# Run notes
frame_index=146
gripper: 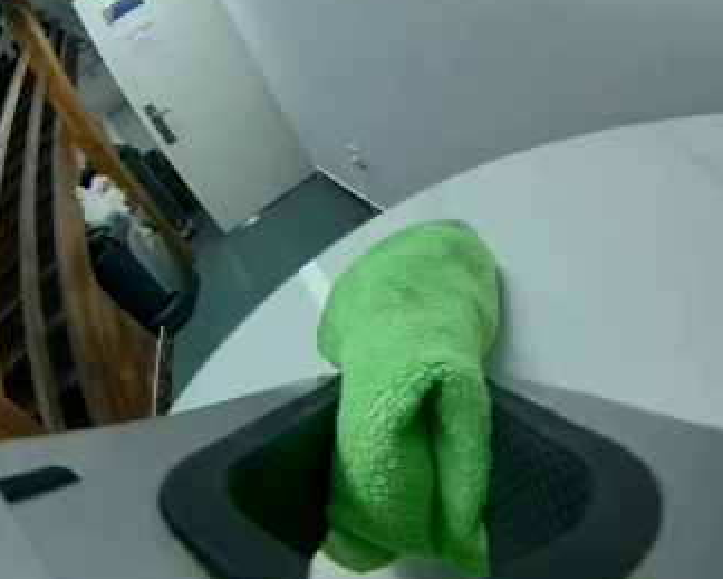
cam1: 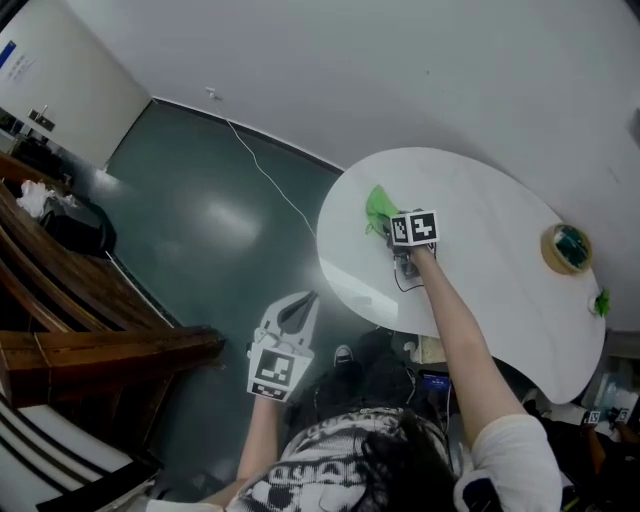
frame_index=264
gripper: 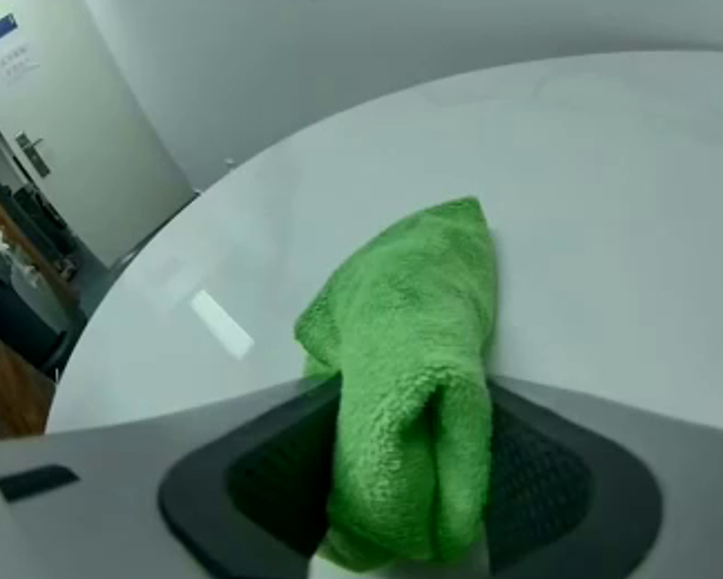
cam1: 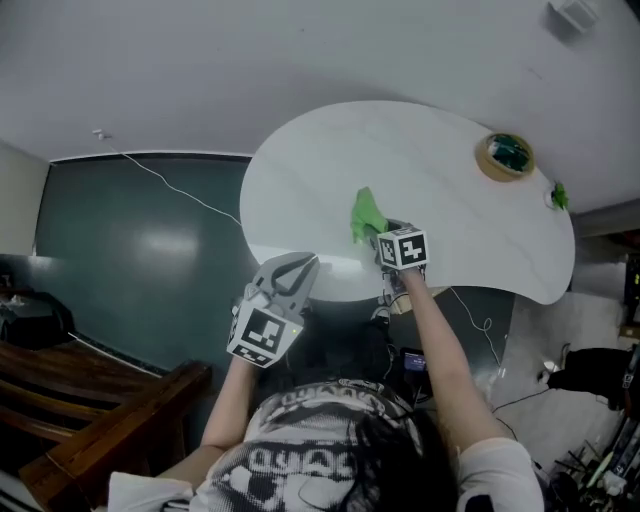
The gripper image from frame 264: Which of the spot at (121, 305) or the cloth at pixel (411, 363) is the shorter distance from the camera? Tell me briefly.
The cloth at pixel (411, 363) is nearer the lens.
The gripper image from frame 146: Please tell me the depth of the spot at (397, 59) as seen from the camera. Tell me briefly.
607 mm.
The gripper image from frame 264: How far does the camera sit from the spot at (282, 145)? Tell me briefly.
Around 382 mm.
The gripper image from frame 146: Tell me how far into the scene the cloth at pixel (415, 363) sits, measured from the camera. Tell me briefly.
Its depth is about 88 mm.
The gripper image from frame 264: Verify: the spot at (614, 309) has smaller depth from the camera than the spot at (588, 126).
yep
